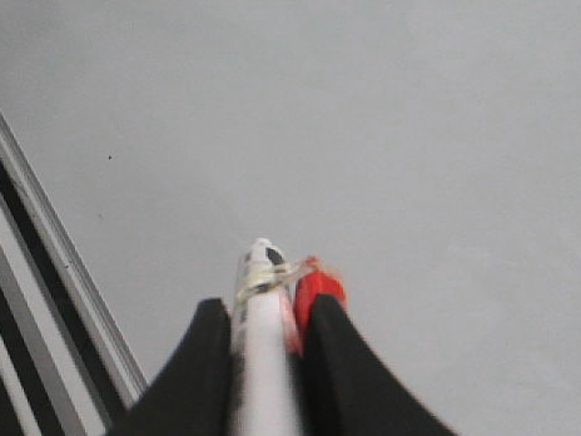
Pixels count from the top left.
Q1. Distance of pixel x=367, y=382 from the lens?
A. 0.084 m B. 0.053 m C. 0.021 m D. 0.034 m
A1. A

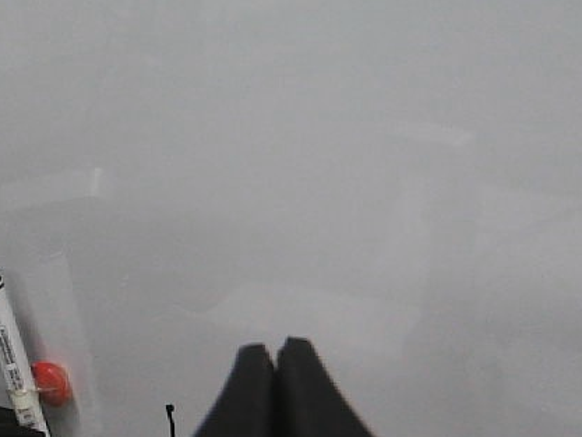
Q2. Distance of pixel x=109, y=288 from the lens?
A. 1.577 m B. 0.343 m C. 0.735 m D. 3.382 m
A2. B

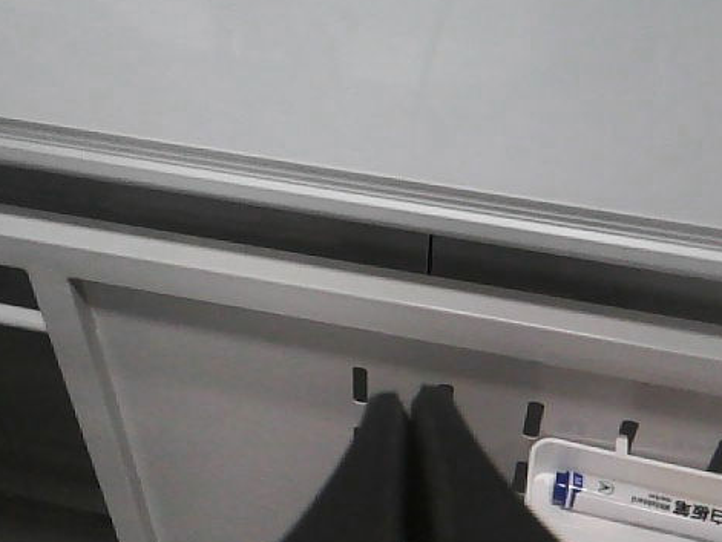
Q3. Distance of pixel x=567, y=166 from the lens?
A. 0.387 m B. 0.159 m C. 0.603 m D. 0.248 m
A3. D

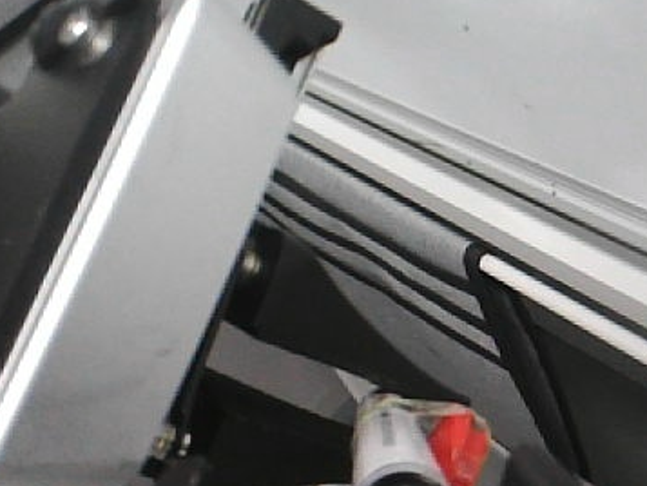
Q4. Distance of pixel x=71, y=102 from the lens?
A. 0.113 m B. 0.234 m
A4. A

